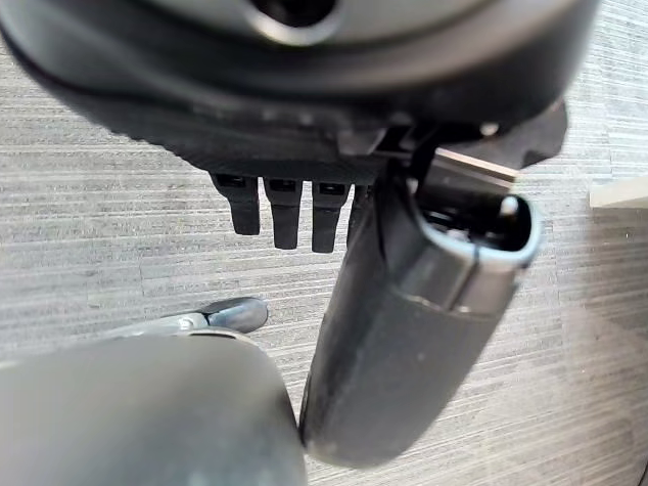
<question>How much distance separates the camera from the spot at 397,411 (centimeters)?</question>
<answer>That's 6.1 centimeters.</answer>
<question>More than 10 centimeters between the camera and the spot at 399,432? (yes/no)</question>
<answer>No</answer>
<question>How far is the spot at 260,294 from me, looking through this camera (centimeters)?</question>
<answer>It's about 62.9 centimeters away.</answer>
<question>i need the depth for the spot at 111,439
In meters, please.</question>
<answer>Approximately 0.104 meters.</answer>
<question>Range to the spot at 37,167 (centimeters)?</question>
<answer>It's roughly 58.2 centimeters from the lens.</answer>
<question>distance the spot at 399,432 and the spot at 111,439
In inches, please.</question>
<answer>Straight line: 3.9 inches.</answer>
